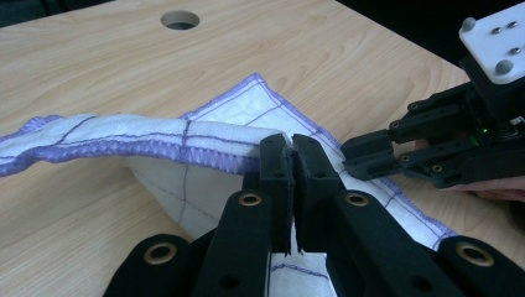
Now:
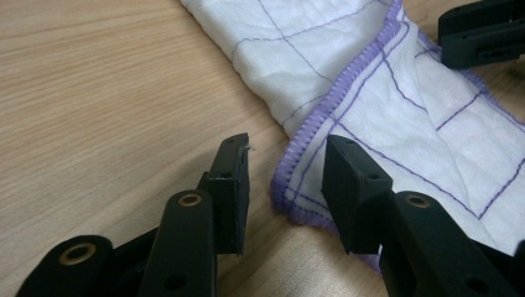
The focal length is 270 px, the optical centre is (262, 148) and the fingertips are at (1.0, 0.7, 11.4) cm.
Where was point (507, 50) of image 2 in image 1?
[386, 172]
